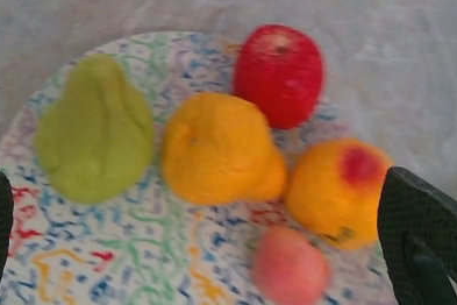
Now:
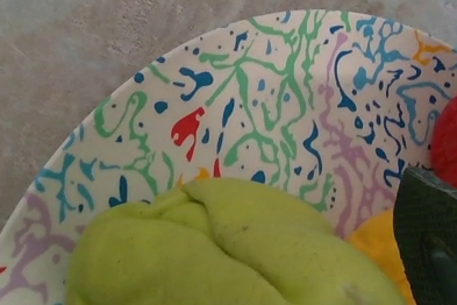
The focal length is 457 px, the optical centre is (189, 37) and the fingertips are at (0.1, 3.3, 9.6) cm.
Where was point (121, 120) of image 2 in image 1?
[64, 81]
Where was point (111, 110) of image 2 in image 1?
[60, 76]
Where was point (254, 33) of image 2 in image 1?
[130, 43]
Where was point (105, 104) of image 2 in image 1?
[56, 74]
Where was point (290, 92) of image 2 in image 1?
[152, 71]
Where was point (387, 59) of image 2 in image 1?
[208, 53]
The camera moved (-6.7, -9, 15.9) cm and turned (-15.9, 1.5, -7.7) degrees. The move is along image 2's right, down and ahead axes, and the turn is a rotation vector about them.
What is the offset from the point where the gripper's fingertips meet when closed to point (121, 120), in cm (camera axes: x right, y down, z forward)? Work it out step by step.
Match in image 1: (64, 81)
Lens distortion: small
Without the rotation = (64, 81) rotated by (15.9, -1.5, 7.7) degrees = (53, -65)
Shift in y = -65 - 120 = -185 px
Pixels from centre = -65 - 37 = -102 px
Depth = (focal length * move down - pixels from centre * move ahead) / shift = (457 * (-9) - (-102) * 15.9) / (-185) = (-4113 - (-1621.8)) / (-185) = -2491.2 / (-185) = 13.5 cm
Right of the camera = (x - centre x) * depth / focal length = (121 - 189) * 13.5 / 457 = -2.0 cm
Down from the camera = (y - centre y) * depth / focal length = (120 - 37) * 13.5 / 457 = 2.5 cm
Offset = (right, down, depth) - fingertips = (-2.0, 2.5, 13.5) - (0.1, 3.3, 9.6) = (-2.1, -0.8, 3.9) cm
Between the fingers? no
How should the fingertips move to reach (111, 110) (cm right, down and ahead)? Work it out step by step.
Match in image 1: (60, 76)
Lens distortion: small
Without the rotation = (60, 76) rotated by (15.9, -1.5, 7.7) degrees = (49, -71)
Shift in y = -71 - 110 = -181 px
Pixels from centre = -71 - 37 = -108 px
Depth = (focal length * move down - pixels from centre * move ahead) / shift = (457 * (-9) - (-108) * 15.9) / (-181) = (-4113 - (-1717.2)) / (-181) = -2395.8 / (-181) = 13.2 cm
Right of the camera = (x - centre x) * depth / focal length = (111 - 189) * 13.2 / 457 = -2.3 cm
Down from the camera = (y - centre y) * depth / focal length = (110 - 37) * 13.2 / 457 = 2.1 cm
Offset = (right, down, depth) - fingertips = (-2.3, 2.1, 13.2) - (0.1, 3.3, 9.6) = (-2.4, -1.2, 3.6) cm
Between the fingers? no
